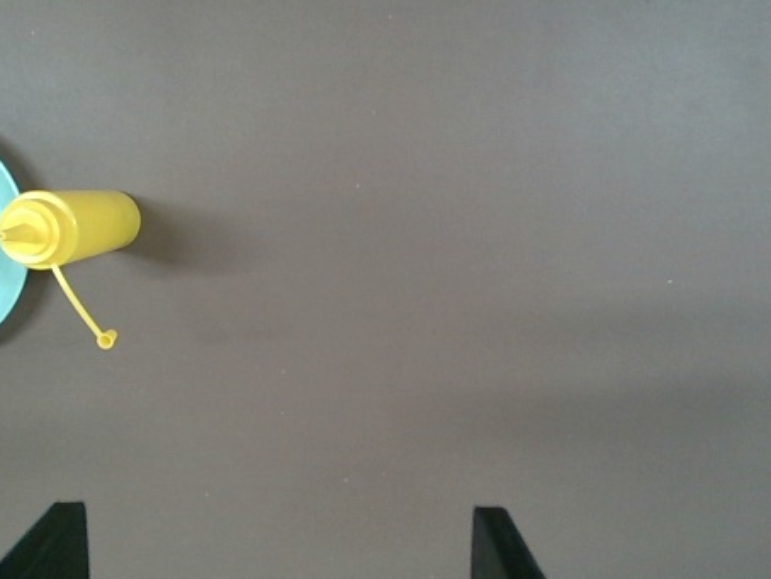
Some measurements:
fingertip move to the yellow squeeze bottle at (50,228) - Left: 0.150 meters, up: 0.065 meters and forward: 0.231 meters
